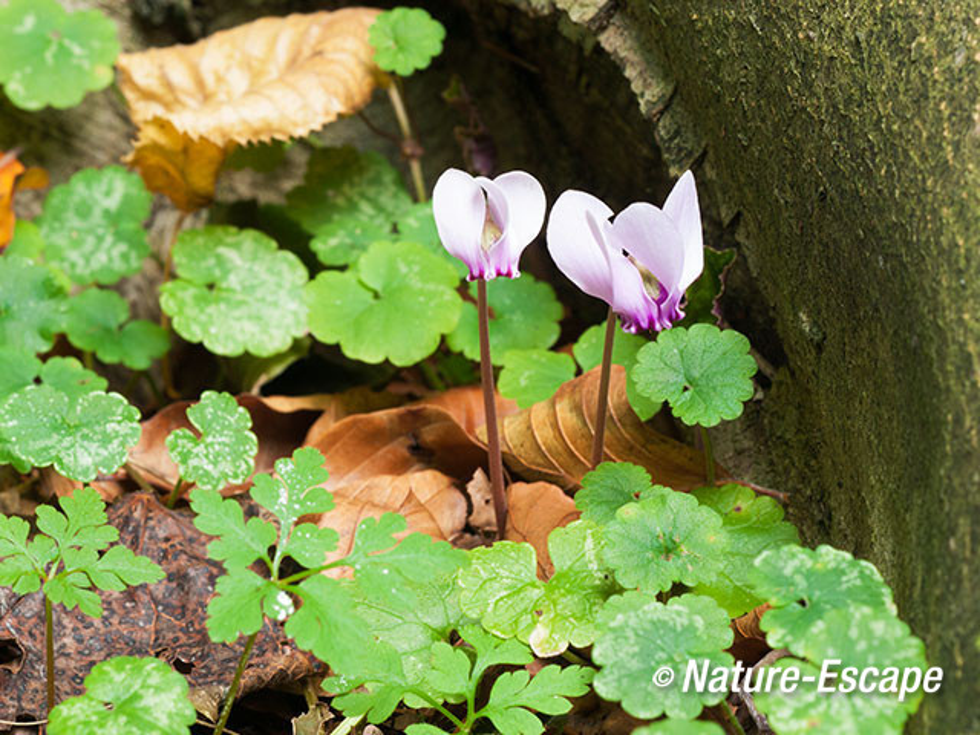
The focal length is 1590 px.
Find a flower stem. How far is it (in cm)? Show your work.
Location: (489, 405)
Edge pixels: (480, 279), (501, 536)
Size in the image = sqrt((501 - 480)^2 + (536 - 279)^2) = 258 px
Real size ≈ 4.5 cm
Depth = focal length * real size / size in the image = 1590 * 4.5 / 258 = 27.7 cm
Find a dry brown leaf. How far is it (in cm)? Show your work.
Location: (242, 94)
Edge pixels: (129, 158), (368, 42)
Size in the image = sqrt((368 - 129)^2 + (158 - 42)^2) = 266 px
Real size ≈ 6.1 cm
Depth = focal length * real size / size in the image = 1590 * 6.1 / 266 = 36.5 cm
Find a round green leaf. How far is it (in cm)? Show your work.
Location: (386, 305)
Edge pixels: (310, 317), (458, 294)
Size in the image = sqrt((458 - 310)^2 + (317 - 294)^2) = 150 px
Real size ≈ 3.2 cm
Depth = focal length * real size / size in the image = 1590 * 3.2 / 150 = 33.9 cm
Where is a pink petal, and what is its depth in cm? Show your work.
Location: (686, 227)
Edge pixels: (685, 172), (686, 290)
Size in the image = sqrt((686 - 685)^2 + (290 - 172)^2) = 118 px
Real size ≈ 1.9 cm
Depth = focal length * real size / size in the image = 1590 * 1.9 / 118 = 25.6 cm
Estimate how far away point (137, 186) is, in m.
0.38
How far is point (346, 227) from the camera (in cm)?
37.7
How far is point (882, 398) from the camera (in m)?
0.25
